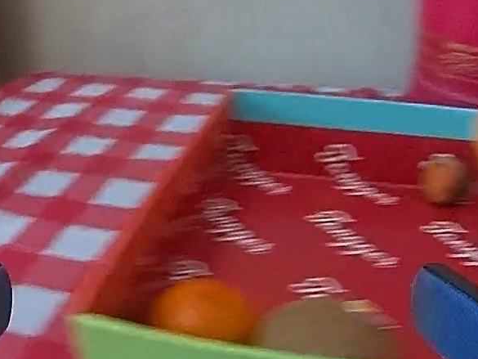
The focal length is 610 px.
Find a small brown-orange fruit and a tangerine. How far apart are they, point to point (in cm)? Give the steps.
Small brown-orange fruit: pixel (444, 179), depth ≈ 35.9 cm
Tangerine: pixel (203, 310), depth ≈ 22.6 cm
Difference in the image plane ≈ 15.1 cm
Depth difference = 35.9 - 22.6 = 13.3 cm
Straight-line distance = sqrt(difference in the image plane^2 + depth difference^2) = sqrt(15.1^2 + 13.3^2) = 20.1 cm
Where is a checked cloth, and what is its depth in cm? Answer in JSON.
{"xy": [51, 186], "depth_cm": 40.6}
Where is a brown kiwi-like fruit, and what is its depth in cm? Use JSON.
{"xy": [329, 329], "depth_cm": 20.7}
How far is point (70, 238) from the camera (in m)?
0.344
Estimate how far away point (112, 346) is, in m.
0.190
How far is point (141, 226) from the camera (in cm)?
25.6
